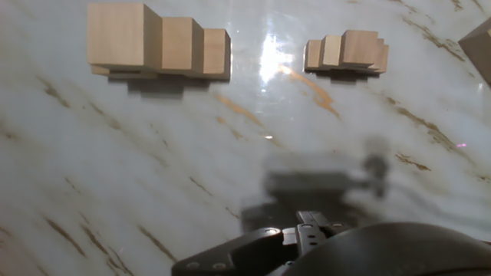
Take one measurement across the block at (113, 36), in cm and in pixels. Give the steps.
Actual size ≈ 6.3 cm
Edges: (87, 36), (161, 36)
Apparent size = 161 − 87 = 74 px
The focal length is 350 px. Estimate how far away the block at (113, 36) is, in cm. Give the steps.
Distance from the camera = focal length × actual size / apparent size = 350 × 6.3 / 74 = 29.8 cm
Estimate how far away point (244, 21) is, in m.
0.421
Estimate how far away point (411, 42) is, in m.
0.411
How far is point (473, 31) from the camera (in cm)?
39.7
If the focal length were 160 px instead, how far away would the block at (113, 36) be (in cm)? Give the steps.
Distance from the camera = focal length × actual size / apparent size = 160 × 6.3 / 74 = 13.6 cm
